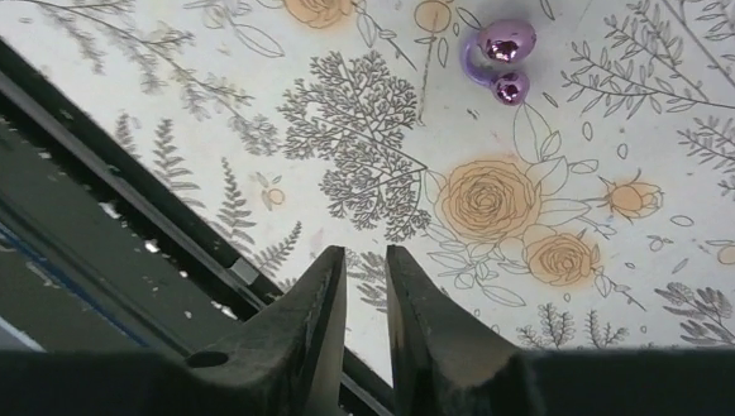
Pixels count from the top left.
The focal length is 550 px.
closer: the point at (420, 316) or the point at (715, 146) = the point at (420, 316)
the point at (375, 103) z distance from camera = 21 centimeters
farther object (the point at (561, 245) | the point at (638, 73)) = the point at (561, 245)
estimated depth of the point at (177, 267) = 27 centimeters
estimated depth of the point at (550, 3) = 18 centimeters
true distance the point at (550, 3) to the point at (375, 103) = 7 centimeters
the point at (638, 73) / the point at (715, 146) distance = 4 centimeters
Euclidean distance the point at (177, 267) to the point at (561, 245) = 18 centimeters
